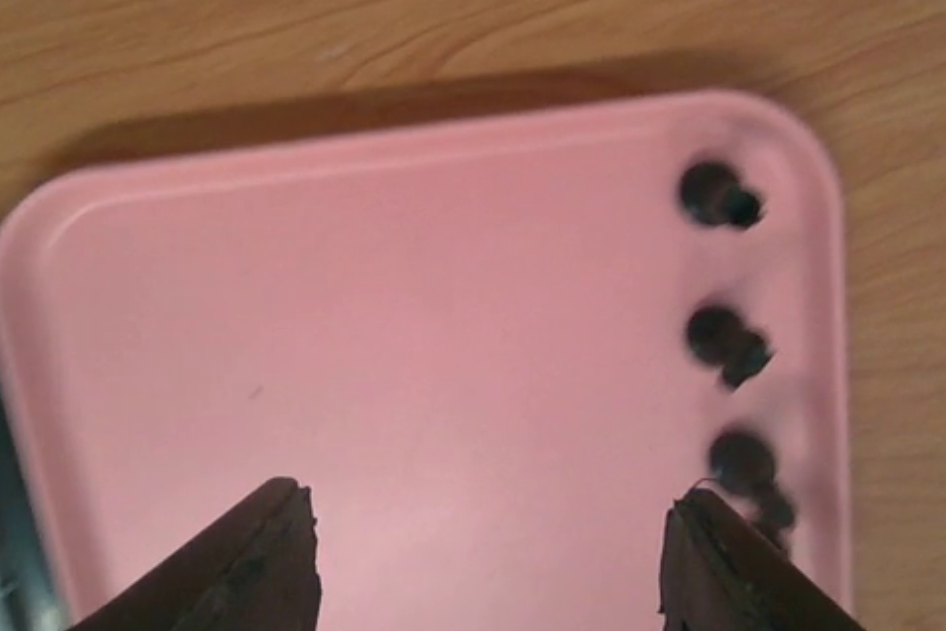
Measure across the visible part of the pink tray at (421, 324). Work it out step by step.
Physical size ≈ 22.6 cm
Edges: (33, 492), (846, 389)
Size in the image = sqrt((846 - 33)^2 + (492 - 389)^2) = 819 px
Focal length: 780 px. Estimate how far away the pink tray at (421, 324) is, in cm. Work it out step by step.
Distance = focal length * physical size / size in the image = 780 * 22.6 / 819 = 21.5 cm
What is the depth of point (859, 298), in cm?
21.9
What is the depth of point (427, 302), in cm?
21.3
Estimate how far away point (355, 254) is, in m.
0.21
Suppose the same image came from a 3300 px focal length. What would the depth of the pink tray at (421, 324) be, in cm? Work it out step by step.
Distance = focal length * physical size / size in the image = 3300 * 22.6 / 819 = 91.1 cm
